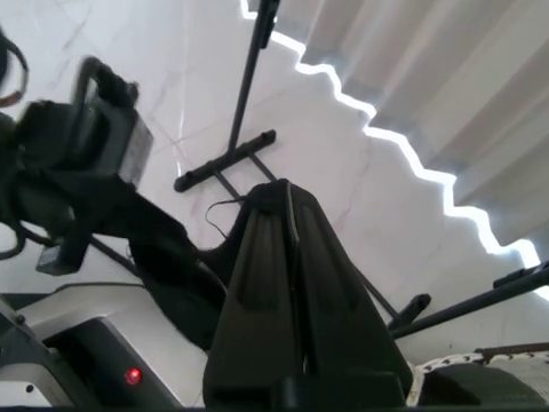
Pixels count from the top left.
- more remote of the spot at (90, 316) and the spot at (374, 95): the spot at (374, 95)
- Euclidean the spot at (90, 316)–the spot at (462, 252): 1.13 meters
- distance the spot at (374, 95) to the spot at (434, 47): 0.29 meters
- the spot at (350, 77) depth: 1.41 meters
